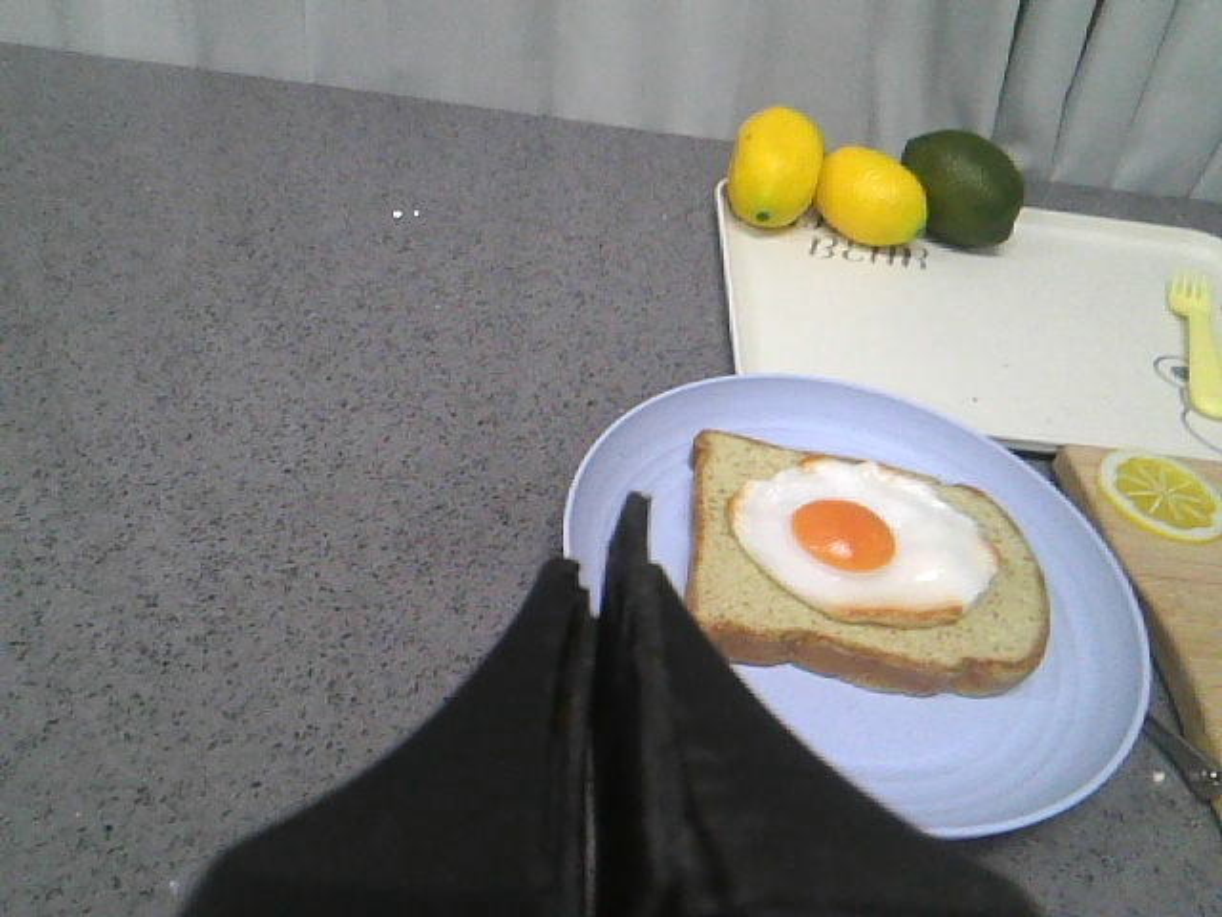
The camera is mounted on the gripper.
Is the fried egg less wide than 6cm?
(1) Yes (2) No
(2)
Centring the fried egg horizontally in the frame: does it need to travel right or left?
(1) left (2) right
(1)
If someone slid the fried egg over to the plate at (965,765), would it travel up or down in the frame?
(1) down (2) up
(1)
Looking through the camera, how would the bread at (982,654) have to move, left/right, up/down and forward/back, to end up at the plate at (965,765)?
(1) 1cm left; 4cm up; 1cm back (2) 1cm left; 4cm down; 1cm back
(2)
